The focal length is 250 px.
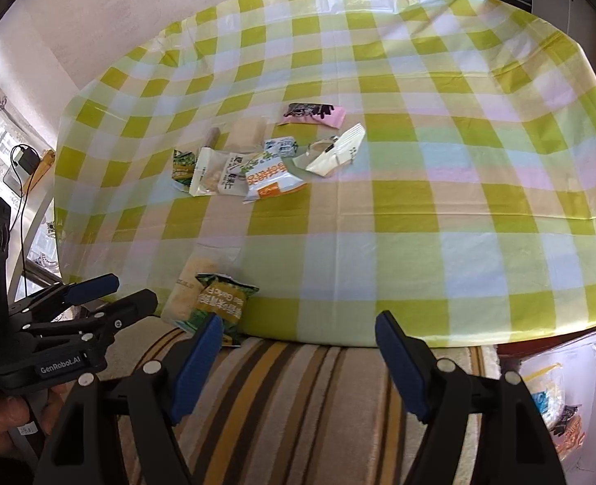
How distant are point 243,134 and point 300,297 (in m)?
0.205

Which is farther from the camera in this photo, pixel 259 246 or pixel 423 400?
pixel 259 246

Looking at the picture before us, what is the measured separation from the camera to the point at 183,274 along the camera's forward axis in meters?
0.208

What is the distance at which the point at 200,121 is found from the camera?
14.52 inches

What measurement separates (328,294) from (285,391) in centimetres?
8.0

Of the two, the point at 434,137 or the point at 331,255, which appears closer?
the point at 331,255

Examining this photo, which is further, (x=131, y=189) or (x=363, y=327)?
(x=131, y=189)

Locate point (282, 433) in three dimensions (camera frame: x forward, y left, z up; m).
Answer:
(0.109, 0.009, -0.104)

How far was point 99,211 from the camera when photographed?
0.337 m

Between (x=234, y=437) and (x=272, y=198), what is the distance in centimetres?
20.4

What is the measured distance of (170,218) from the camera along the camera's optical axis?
10.74 inches

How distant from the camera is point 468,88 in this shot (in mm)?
253

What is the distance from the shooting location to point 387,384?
0.129 meters

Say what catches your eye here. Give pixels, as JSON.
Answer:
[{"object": "clear plastic bin", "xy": [567, 416]}]

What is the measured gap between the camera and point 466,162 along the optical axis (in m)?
0.211

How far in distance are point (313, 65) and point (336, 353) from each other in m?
0.435

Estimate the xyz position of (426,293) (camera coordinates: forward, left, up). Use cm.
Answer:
(16.8, -9.5, -3.7)

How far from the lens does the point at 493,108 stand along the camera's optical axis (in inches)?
9.05
